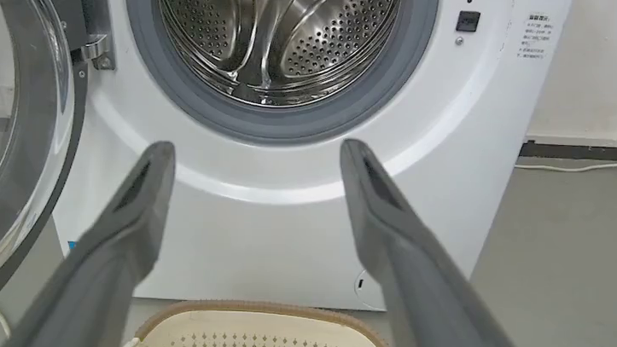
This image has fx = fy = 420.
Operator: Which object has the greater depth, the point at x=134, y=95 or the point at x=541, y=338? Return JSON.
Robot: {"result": "point at x=541, y=338"}
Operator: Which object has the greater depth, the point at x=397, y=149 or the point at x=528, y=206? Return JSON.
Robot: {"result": "point at x=528, y=206"}
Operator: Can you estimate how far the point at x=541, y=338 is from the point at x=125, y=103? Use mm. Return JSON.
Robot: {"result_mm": 722}
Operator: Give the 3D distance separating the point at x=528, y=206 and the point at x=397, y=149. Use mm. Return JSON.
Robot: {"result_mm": 613}
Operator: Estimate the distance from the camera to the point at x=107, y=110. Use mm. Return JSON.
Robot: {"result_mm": 483}
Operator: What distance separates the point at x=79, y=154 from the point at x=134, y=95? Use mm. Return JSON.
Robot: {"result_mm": 104}
